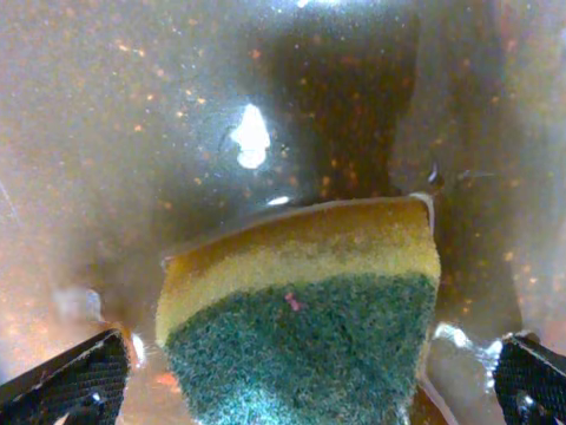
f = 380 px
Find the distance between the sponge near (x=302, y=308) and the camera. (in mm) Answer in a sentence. Relative to the camera, the sponge near (x=302, y=308) sits at a depth of 71 millimetres.
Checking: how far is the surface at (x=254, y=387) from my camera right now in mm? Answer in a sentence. The surface at (x=254, y=387) sits 76 millimetres from the camera.
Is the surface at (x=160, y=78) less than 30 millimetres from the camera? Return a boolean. false
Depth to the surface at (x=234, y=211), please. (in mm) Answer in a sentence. The range from the camera to the surface at (x=234, y=211) is 87 millimetres.
